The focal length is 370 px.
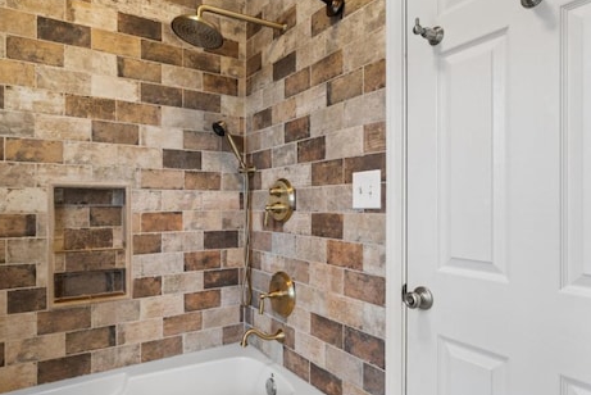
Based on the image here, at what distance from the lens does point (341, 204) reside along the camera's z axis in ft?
4.69

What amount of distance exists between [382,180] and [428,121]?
0.23 m

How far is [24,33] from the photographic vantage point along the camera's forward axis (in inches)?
63.2

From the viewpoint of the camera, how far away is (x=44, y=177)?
5.26 feet

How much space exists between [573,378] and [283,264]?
117 cm

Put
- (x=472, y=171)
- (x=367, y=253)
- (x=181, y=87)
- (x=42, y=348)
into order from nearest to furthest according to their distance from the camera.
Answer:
1. (x=472, y=171)
2. (x=367, y=253)
3. (x=42, y=348)
4. (x=181, y=87)

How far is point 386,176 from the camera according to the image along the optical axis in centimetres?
124

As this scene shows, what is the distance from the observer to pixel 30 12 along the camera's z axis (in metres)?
1.62

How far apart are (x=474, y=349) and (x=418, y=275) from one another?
0.83 feet

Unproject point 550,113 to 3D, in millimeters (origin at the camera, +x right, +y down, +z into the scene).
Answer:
(577, -187, 879)

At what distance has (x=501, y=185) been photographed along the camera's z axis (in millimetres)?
961

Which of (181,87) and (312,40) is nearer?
(312,40)

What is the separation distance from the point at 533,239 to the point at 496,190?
0.49 feet

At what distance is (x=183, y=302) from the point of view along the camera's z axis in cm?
190

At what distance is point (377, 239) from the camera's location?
1.27 meters

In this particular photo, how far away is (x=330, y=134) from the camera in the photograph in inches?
58.9

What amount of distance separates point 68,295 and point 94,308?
0.42 ft

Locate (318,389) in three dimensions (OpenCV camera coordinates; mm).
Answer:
(95, 787, 1481)

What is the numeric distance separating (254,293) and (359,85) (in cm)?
120

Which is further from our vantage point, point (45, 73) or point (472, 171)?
point (45, 73)

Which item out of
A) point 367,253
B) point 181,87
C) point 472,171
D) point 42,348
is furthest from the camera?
point 181,87

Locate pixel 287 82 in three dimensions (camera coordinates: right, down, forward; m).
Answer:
(-0.04, -0.53, 1.78)

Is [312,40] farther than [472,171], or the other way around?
[312,40]
